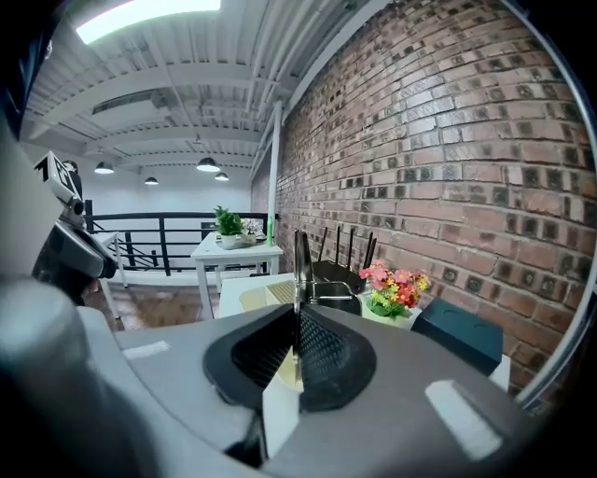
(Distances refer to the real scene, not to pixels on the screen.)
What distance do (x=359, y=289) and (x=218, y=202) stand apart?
4.770 metres

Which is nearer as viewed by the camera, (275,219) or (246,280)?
(246,280)

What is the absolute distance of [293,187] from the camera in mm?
1382

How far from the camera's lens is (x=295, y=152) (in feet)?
4.329

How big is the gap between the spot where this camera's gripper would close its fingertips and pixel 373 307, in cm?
26.8

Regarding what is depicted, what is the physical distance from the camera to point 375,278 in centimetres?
26.6

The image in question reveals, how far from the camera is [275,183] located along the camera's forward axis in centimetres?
157.1

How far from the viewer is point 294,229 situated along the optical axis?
1368mm

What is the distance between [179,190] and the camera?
353.2 centimetres

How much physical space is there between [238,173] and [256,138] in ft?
5.487

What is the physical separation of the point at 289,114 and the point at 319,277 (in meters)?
1.956

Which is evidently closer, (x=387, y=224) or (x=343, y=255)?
(x=387, y=224)

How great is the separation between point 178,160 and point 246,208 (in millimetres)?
2749

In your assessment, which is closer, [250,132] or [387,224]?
[387,224]

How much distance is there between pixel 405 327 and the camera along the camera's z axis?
0.961ft

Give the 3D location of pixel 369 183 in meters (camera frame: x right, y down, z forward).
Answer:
(0.322, -0.239, 0.567)

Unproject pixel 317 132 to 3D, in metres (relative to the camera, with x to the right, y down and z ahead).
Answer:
(0.152, -0.800, 0.923)

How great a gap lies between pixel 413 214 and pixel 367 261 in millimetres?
231

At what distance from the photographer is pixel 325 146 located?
0.854 meters

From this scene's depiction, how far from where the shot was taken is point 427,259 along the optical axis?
1.162 ft

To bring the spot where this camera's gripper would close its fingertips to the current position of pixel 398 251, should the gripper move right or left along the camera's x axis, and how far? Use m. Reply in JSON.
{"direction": "right", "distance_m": 0.381}

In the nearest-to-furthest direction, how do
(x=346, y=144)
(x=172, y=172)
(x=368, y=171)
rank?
(x=368, y=171), (x=346, y=144), (x=172, y=172)

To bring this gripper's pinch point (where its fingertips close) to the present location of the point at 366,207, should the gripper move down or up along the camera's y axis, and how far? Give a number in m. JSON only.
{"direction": "up", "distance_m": 0.186}

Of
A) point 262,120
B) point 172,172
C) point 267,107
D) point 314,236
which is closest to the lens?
point 314,236

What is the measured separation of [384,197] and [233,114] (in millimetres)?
3036

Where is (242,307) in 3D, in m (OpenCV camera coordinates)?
(-0.095, 0.121, 0.218)

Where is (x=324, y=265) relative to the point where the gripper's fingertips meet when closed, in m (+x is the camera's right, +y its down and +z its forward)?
(0.130, 0.081, 0.536)
